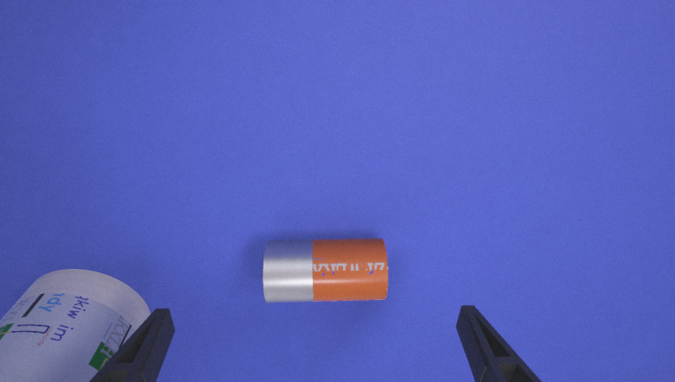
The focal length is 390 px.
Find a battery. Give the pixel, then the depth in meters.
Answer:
(325, 270), 0.156 meters

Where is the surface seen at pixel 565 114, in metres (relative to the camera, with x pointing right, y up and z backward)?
(0.087, 0.029, -0.150)

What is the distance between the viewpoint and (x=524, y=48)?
137 millimetres

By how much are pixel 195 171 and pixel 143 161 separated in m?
0.020

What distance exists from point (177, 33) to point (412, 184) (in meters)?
0.103

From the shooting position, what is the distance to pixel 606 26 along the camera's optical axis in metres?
0.134

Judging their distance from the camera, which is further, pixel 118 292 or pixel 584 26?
pixel 118 292

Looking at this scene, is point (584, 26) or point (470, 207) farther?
point (470, 207)

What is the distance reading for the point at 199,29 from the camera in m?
0.130

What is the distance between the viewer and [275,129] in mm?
149

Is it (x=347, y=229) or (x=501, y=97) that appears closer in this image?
(x=501, y=97)

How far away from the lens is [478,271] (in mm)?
190

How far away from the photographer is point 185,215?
167 millimetres

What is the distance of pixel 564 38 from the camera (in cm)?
13.6

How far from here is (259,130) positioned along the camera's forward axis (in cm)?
14.9

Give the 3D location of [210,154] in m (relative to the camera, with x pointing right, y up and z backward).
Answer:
(-0.049, 0.014, -0.153)

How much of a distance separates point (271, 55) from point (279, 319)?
131 millimetres

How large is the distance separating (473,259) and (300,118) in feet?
0.347
